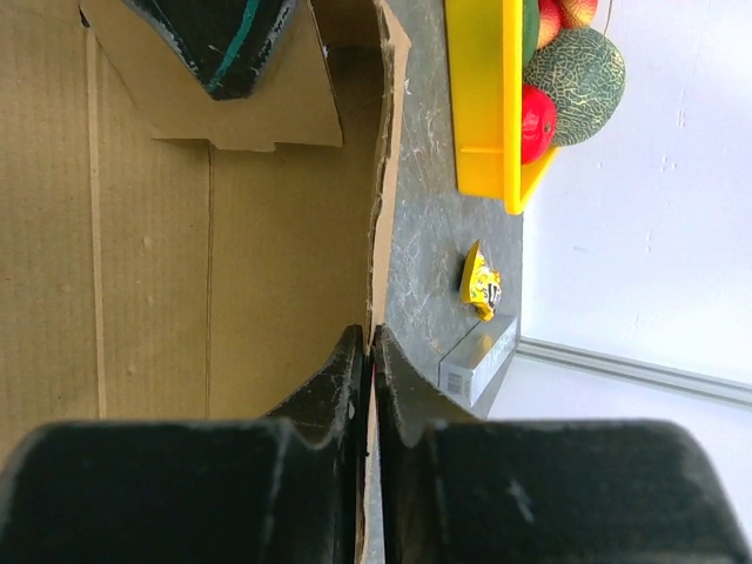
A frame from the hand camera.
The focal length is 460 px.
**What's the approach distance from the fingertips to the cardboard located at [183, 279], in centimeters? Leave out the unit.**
4.3

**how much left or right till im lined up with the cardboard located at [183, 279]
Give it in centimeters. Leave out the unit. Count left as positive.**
7.7

